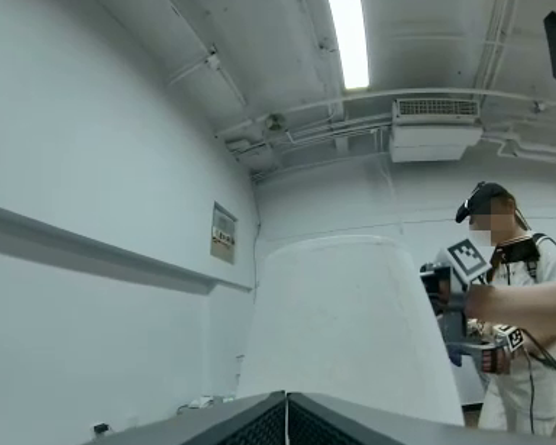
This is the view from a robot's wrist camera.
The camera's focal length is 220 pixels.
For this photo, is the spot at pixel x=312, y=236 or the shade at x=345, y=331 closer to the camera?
shade at x=345, y=331

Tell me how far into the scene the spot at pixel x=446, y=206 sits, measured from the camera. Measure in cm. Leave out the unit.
222.5

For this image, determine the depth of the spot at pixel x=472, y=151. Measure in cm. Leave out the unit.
235.9

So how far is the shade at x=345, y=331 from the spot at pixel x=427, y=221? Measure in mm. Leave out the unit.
2699

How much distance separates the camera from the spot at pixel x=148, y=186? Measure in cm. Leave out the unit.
146.4

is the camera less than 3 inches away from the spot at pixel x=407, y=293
no

